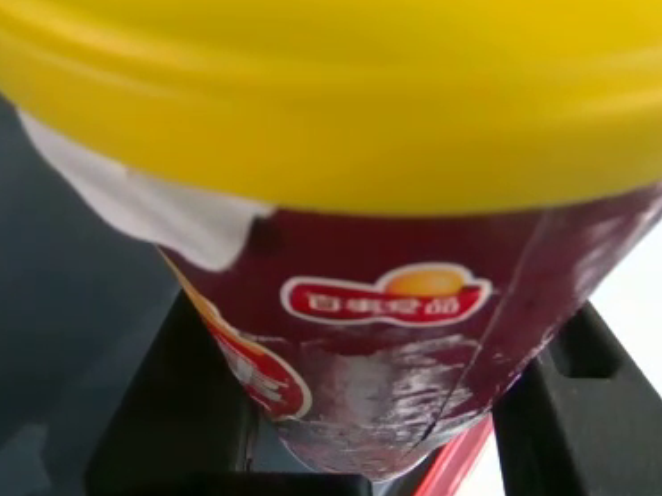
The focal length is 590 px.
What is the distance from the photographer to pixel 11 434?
239 mm

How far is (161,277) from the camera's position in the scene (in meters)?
0.287

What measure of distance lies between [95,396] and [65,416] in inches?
0.55

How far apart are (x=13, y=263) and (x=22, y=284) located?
0.013 m

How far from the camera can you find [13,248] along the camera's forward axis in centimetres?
28.4

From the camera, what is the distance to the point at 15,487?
0.228 m

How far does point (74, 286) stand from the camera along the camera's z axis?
27.8 cm

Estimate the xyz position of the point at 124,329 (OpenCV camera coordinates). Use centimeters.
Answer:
(-9.6, 3.7, 27.0)

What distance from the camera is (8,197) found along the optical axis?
0.299m

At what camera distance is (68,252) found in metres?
0.287

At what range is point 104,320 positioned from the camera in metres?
0.271

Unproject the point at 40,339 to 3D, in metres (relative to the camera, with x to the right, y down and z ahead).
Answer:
(-0.131, 0.041, 0.262)

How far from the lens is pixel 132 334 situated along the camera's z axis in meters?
0.269

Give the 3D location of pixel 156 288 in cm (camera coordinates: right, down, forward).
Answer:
(-8.5, 1.9, 28.3)
